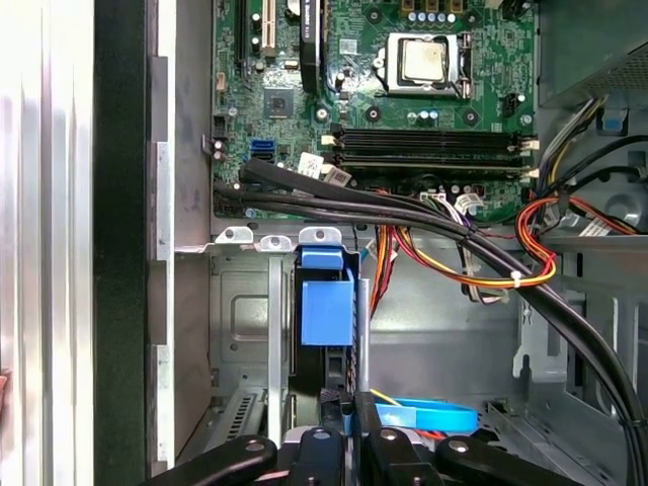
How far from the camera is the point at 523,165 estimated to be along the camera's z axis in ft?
0.94

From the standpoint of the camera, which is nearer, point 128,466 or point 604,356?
point 128,466

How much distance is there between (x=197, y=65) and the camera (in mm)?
267

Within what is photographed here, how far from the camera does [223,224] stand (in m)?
0.30

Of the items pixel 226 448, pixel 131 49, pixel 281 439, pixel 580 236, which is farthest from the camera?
pixel 580 236

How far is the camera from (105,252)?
14.2 centimetres

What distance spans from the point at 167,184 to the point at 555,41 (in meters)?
0.30

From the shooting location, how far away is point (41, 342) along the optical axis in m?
0.31

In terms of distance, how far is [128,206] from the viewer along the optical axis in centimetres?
14.2

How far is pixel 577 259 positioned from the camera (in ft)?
0.85

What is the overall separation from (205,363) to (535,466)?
23.8 cm

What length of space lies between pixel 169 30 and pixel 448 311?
10.62 inches

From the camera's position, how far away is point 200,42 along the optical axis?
272 millimetres

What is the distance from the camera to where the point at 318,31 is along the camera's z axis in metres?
0.23

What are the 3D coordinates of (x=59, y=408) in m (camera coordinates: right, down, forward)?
(-0.212, 0.128, 0.317)

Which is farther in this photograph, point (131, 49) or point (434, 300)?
point (434, 300)

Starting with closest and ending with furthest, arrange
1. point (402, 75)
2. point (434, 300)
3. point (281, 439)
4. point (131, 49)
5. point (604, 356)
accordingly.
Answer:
point (131, 49) < point (281, 439) < point (604, 356) < point (402, 75) < point (434, 300)

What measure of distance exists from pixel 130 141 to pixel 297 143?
0.17 metres

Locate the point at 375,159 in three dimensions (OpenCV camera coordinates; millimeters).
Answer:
(37, -64, 289)

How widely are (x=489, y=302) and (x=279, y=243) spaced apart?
7.21 inches

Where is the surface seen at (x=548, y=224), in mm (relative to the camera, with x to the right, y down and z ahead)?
(172, -18, 305)

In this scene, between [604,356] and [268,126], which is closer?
[604,356]

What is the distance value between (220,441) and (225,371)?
0.285 feet
